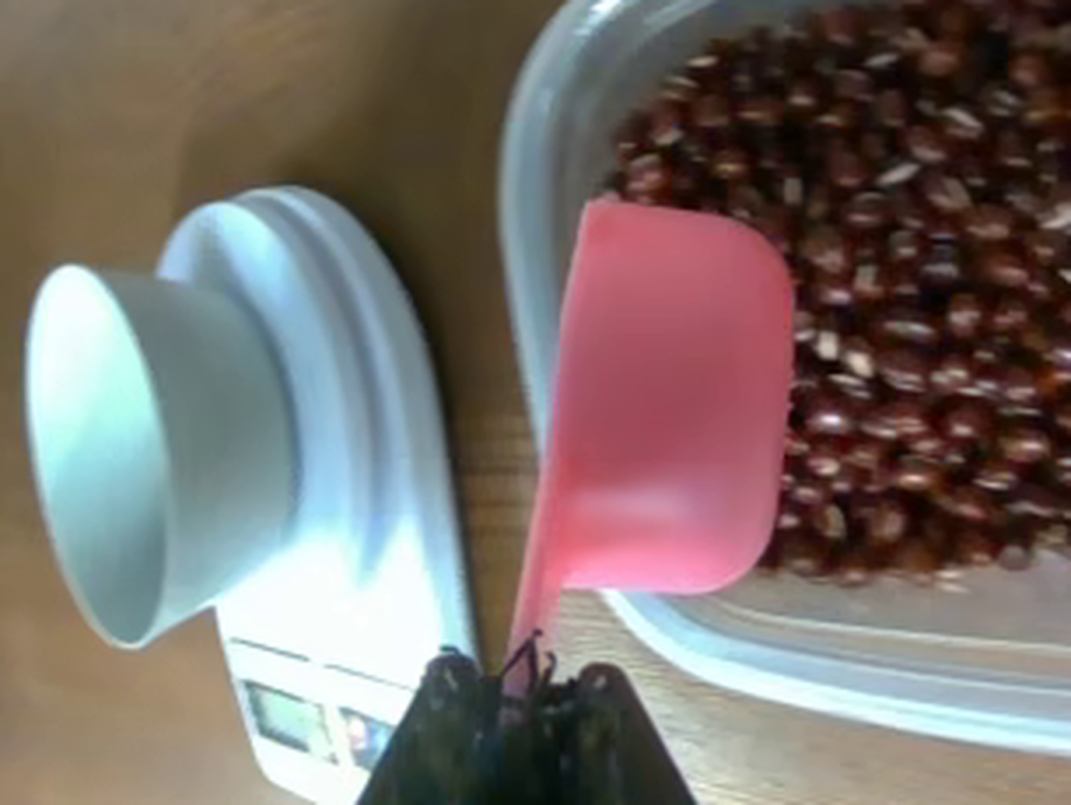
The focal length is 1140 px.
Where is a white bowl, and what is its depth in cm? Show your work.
Pixel: (152, 372)
Edges: (137, 274), (186, 617)
Size in pixels = sqrt((186 - 137)^2 + (617 - 274)^2) = 346 px
True size ≈ 10.1 cm
Depth = focal length * true size / size in pixels = 1140 * 10.1 / 346 = 33.3 cm
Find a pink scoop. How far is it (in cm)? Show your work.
Pixel: (673, 379)
Edges: (640, 588), (700, 215)
Size in pixels = sqrt((700 - 640)^2 + (588 - 215)^2) = 378 px
True size ≈ 3.8 cm
Depth = focal length * true size / size in pixels = 1140 * 3.8 / 378 = 11.5 cm
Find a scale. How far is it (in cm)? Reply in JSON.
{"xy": [337, 621], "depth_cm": 37.5}
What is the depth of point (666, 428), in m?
0.109
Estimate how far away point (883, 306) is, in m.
0.177
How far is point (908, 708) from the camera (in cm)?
15.4
